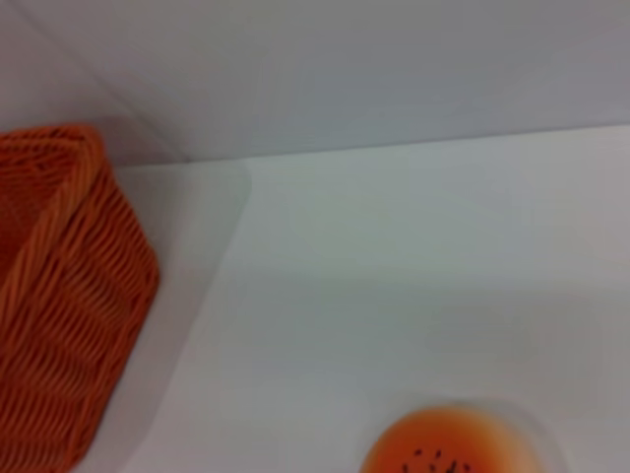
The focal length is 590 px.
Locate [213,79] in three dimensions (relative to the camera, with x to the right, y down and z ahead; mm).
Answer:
(-68, -100, 378)

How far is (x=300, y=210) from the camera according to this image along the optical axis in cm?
38.8

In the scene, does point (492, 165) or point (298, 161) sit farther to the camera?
point (298, 161)

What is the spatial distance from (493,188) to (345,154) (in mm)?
104

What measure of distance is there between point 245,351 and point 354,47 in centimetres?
18.2

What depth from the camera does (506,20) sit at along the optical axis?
0.291 metres

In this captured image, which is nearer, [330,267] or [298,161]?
[330,267]

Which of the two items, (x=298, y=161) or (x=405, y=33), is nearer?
(x=405, y=33)

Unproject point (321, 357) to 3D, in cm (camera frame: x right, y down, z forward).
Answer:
(0.0, 6.5, 32.4)

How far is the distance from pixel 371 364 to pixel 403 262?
0.061 meters

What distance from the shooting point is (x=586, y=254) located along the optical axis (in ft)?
0.977

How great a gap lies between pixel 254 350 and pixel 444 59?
0.632 feet

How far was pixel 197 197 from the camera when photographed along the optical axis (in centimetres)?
43.5

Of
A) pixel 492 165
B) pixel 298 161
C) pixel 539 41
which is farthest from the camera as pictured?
pixel 298 161

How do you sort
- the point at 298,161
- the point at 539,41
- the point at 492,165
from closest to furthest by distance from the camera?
1. the point at 539,41
2. the point at 492,165
3. the point at 298,161

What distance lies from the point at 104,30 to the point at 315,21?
0.134 m

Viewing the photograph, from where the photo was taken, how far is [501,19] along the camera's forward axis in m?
0.291

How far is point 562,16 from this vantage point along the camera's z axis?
0.926 ft

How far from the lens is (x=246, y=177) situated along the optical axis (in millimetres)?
425

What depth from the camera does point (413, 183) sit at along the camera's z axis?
36.3 cm

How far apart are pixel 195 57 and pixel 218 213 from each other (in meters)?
0.107

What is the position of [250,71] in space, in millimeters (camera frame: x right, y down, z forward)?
(-43, -101, 363)

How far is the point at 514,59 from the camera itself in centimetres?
31.1
